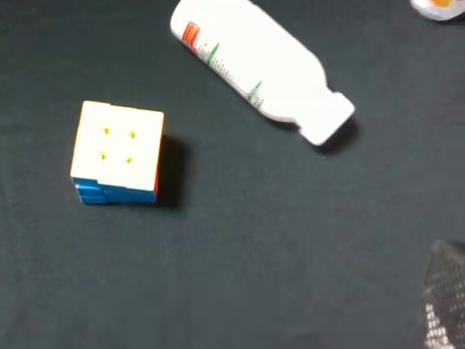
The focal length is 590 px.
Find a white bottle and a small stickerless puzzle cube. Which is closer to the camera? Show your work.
White bottle: pixel (225, 29), depth ≈ 43.3 cm
Small stickerless puzzle cube: pixel (118, 143), depth ≈ 39.0 cm
Depths: 39.0 < 43.3
Closer: small stickerless puzzle cube
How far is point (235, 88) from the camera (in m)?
0.454
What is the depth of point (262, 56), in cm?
42.8
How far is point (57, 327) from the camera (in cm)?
41.1
